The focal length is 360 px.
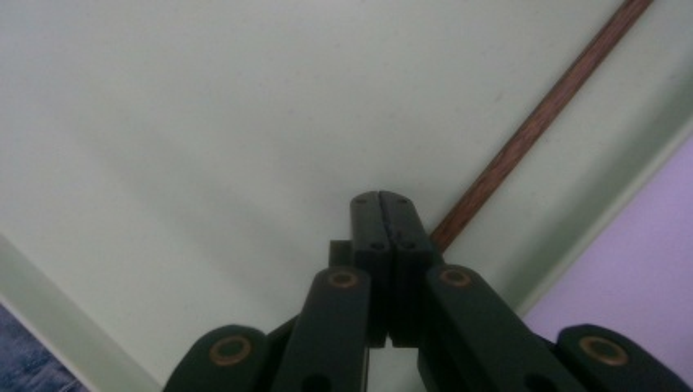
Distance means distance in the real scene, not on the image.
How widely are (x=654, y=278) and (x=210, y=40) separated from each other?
0.497 feet

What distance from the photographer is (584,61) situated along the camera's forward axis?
0.092m

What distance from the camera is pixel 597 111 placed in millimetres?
92

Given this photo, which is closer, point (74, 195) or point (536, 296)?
point (536, 296)

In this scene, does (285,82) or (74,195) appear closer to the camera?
(285,82)

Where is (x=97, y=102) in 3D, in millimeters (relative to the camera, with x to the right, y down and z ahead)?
(-94, -36, 134)

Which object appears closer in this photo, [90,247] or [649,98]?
[649,98]

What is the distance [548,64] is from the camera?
0.095 metres

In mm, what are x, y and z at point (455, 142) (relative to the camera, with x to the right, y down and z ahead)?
(32, -15, 103)

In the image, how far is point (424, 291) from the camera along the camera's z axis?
7.0 centimetres

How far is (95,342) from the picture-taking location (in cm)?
14.1

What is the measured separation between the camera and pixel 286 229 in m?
0.118

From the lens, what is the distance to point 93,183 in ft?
0.449

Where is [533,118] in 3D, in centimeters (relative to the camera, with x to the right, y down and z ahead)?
(5.1, -2.1, 9.6)

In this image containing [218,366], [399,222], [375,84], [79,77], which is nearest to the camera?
[218,366]

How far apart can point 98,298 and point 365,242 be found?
4.95 inches

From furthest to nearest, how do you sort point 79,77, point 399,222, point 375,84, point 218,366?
point 79,77 → point 375,84 → point 399,222 → point 218,366

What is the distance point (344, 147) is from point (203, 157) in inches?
2.01

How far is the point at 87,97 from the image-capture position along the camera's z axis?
0.442 feet

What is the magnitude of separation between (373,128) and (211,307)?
3.35 inches

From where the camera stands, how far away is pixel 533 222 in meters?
0.097

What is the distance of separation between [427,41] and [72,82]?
133 mm

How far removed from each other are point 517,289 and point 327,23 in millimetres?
96
